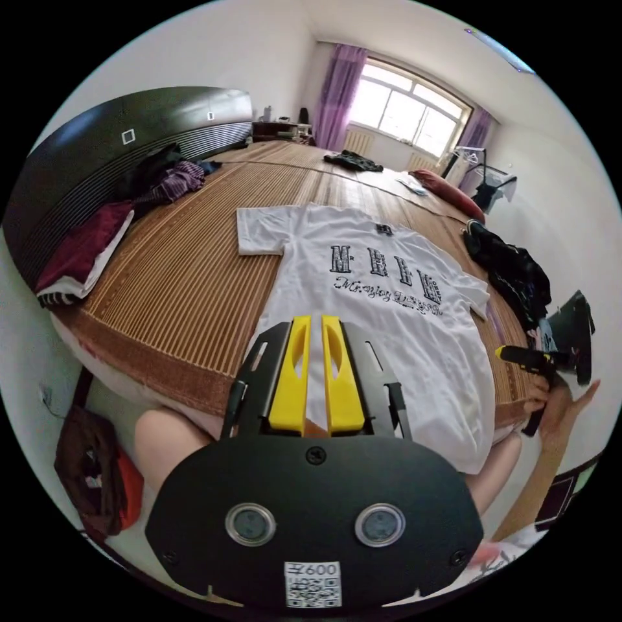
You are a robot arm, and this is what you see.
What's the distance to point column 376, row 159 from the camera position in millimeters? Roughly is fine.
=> 2905 mm
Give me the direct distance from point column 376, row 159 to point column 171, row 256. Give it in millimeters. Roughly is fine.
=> 4391 mm
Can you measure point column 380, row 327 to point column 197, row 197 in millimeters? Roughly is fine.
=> 775 mm
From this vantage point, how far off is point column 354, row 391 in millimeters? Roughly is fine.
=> 74 mm
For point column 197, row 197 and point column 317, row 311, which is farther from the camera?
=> point column 197, row 197
